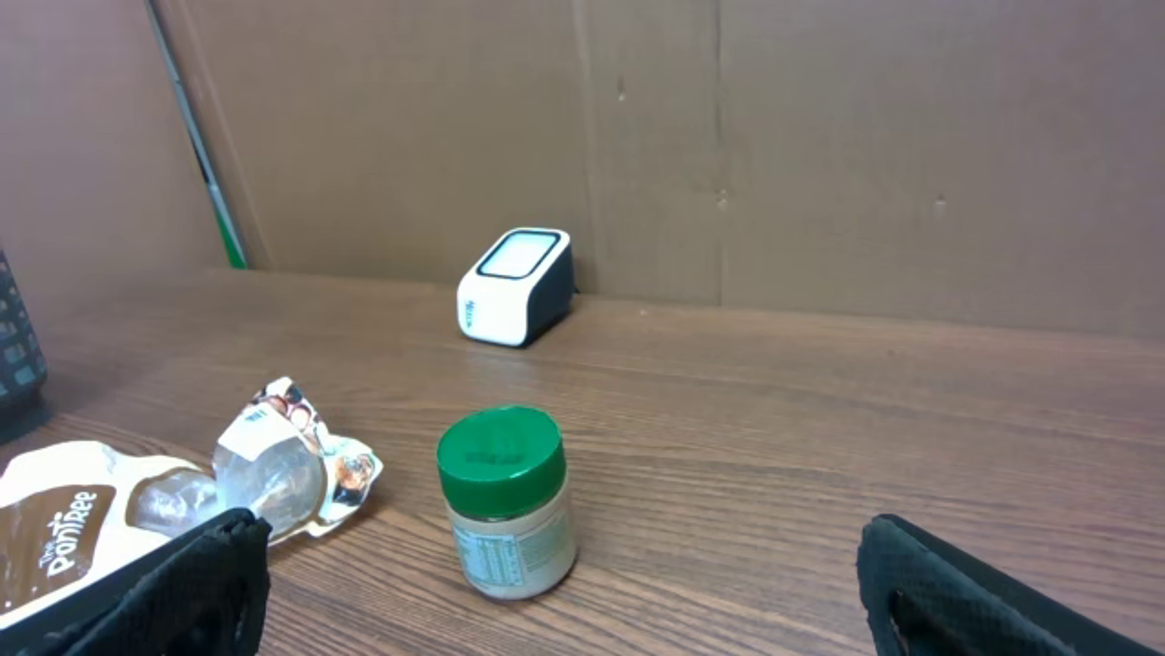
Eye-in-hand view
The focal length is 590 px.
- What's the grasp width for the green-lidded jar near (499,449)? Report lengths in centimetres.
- Looks like 6.1cm.
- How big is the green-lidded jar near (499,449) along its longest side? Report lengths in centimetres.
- My estimate is 10.1cm.
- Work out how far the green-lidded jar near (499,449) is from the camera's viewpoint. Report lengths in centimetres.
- About 30.5cm from the camera.
